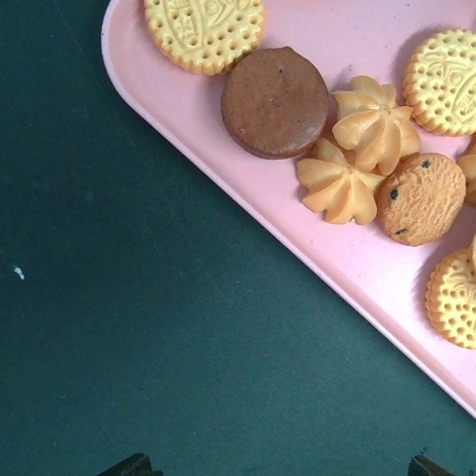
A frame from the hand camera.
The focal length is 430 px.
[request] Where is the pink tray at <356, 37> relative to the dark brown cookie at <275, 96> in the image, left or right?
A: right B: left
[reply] A
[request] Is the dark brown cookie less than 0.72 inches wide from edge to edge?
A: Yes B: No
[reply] B
